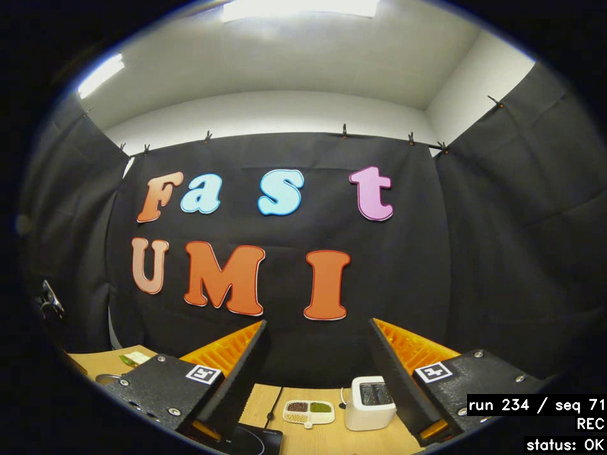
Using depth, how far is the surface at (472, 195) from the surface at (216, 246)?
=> 974mm
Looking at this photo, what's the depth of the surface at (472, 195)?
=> 552mm
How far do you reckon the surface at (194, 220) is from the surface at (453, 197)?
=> 1043mm
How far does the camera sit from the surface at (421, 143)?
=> 778mm
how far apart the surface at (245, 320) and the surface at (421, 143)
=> 1135mm
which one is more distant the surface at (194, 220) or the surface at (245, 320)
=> the surface at (194, 220)
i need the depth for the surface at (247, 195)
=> 746mm
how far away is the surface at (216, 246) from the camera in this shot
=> 694mm
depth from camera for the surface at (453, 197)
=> 649mm
